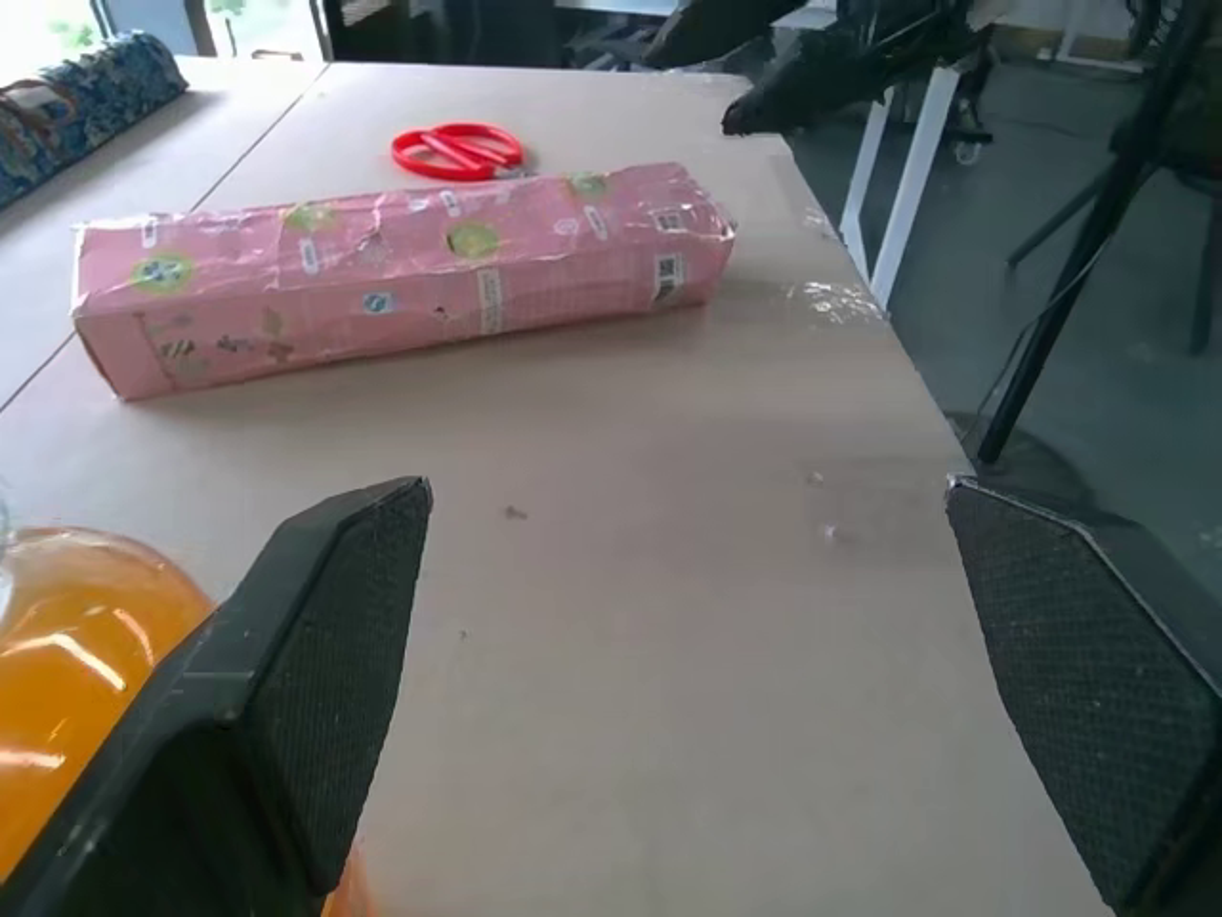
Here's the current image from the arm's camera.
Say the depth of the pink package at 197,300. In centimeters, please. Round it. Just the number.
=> 27
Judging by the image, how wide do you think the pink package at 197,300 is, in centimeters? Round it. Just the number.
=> 6
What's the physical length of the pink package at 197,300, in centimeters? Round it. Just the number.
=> 25
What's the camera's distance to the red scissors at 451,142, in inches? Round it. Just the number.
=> 19
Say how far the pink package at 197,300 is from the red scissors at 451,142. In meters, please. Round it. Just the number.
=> 0.26
